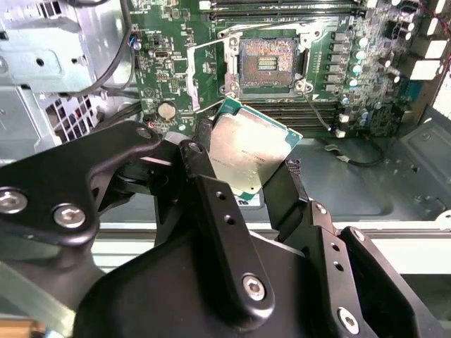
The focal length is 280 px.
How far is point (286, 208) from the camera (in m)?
0.134
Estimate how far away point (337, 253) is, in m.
0.091
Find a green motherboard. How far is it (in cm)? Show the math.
Position in the image: (342, 55)
Opposite edges: (137, 68), (439, 68)
Size in the image = 439 - 137 = 302 px
True size ≈ 30.1 cm
Depth = focal length × true size / size in the image = 280 × 30.1 / 302 = 27.9 cm
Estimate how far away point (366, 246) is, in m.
0.107
